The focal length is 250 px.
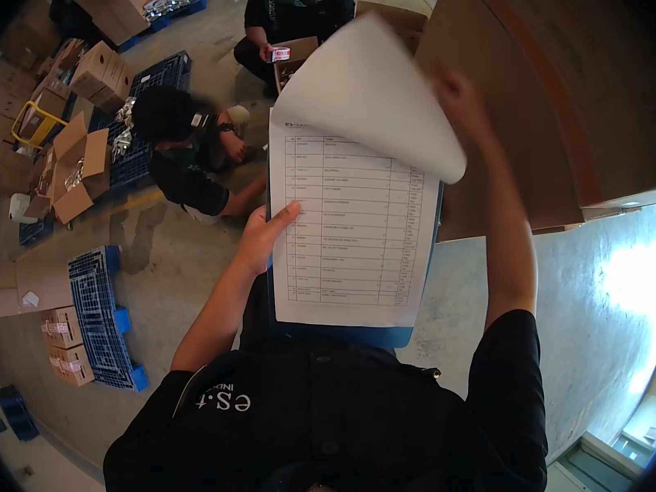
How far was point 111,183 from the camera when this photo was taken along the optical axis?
4.000 ft

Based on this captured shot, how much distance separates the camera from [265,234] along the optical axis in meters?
0.30

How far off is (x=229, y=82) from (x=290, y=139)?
146.2 cm

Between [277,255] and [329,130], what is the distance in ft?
0.57

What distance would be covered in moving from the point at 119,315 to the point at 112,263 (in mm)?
371

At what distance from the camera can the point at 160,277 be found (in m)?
1.39

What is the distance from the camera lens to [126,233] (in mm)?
1373

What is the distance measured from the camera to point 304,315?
1.188ft

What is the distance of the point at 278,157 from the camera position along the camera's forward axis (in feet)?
0.95

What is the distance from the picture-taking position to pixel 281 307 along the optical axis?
1.186 feet

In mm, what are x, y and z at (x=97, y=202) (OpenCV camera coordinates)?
(-1810, -348, 1333)

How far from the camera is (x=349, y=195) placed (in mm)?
303

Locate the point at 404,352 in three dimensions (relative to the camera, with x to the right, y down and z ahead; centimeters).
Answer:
(46.4, 64.4, 139.4)

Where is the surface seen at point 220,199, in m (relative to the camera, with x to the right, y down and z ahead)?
(-0.410, -0.177, 0.890)

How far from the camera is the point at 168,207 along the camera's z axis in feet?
4.62

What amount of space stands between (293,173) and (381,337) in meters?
0.28

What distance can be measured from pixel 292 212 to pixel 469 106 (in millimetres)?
269

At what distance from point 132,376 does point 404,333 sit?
185.0cm
